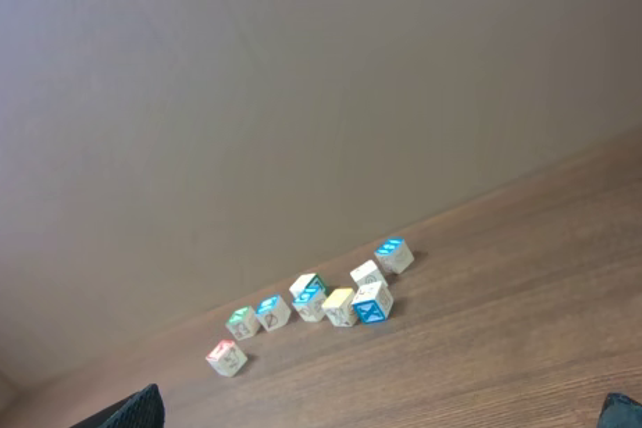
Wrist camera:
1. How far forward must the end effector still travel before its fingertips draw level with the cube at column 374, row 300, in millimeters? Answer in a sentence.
The fingertips would draw level with the cube at column 374, row 300 after a forward move of 328 mm.
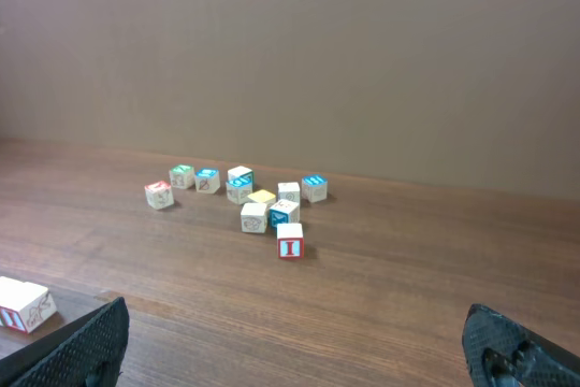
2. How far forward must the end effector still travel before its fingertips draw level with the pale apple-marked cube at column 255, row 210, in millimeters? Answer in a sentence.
The fingertips would draw level with the pale apple-marked cube at column 255, row 210 after a forward move of 335 mm.
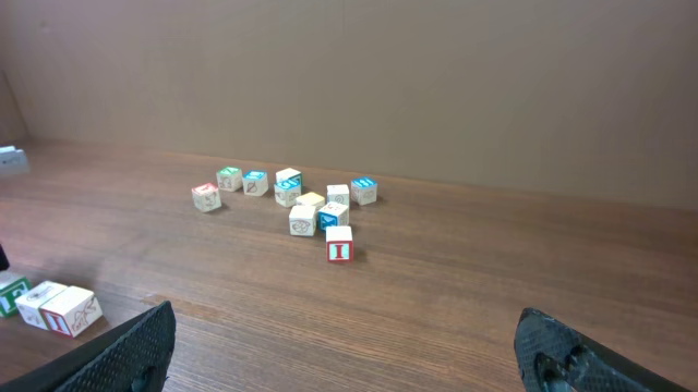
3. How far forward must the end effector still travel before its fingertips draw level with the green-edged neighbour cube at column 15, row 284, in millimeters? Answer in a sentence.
The fingertips would draw level with the green-edged neighbour cube at column 15, row 284 after a forward move of 200 mm.
